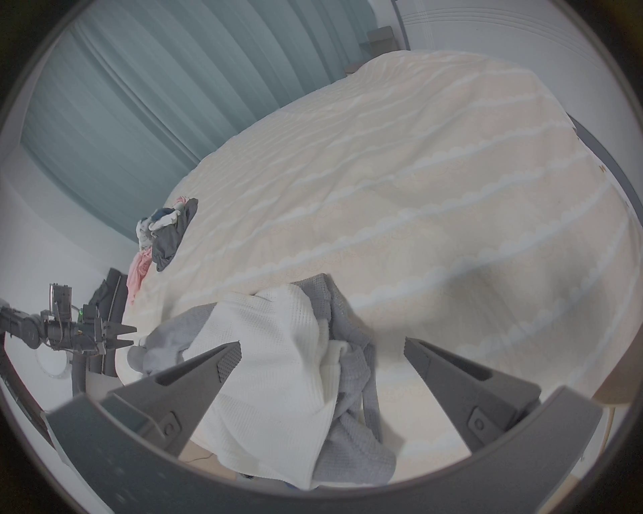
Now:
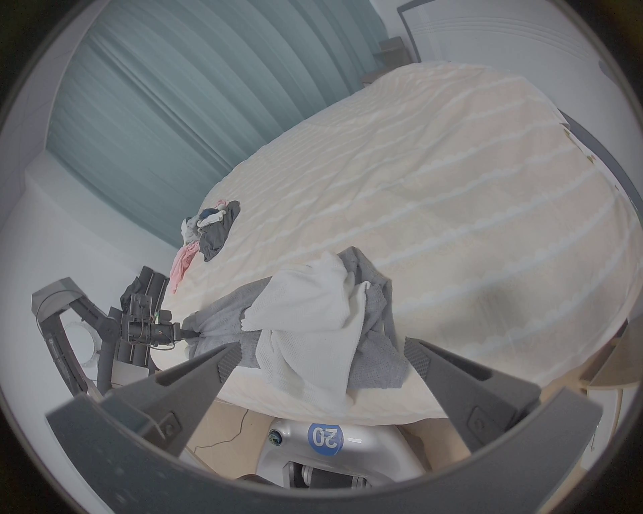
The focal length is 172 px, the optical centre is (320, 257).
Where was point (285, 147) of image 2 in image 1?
[254, 137]
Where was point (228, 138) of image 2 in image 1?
[196, 128]
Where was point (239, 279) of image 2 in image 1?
[186, 301]
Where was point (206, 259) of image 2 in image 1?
[158, 269]
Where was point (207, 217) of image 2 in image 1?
[160, 218]
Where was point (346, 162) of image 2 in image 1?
[318, 152]
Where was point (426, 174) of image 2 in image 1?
[426, 170]
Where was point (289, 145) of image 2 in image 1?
[258, 135]
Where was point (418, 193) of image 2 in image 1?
[416, 196]
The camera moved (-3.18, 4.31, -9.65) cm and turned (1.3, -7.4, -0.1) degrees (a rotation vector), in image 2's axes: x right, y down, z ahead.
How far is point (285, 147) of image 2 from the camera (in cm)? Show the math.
Same point in image 1: (254, 137)
Lens distortion: too large to triangulate
Depth ≈ 83.9 cm
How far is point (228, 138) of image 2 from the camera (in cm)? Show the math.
Same point in image 1: (196, 128)
Lens distortion: too large to triangulate
Depth ≈ 122.1 cm
